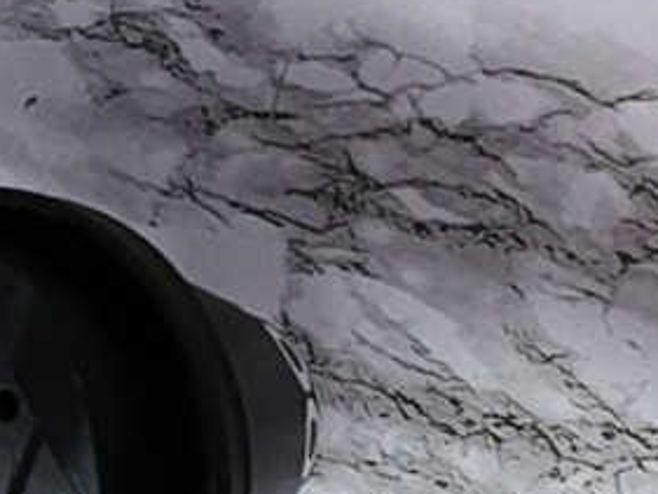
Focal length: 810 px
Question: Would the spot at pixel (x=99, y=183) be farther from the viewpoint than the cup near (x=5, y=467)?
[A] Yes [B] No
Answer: [A] Yes

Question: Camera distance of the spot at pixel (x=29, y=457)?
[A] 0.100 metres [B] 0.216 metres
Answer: [A] 0.100 metres

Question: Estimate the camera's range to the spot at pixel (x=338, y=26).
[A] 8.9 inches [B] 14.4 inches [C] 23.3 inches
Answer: [A] 8.9 inches

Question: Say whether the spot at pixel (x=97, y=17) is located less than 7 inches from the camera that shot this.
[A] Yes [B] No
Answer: [B] No

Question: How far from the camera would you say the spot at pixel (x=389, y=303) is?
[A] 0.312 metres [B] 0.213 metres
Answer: [B] 0.213 metres

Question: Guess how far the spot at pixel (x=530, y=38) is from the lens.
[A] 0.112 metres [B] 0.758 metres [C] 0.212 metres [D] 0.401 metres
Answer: [C] 0.212 metres

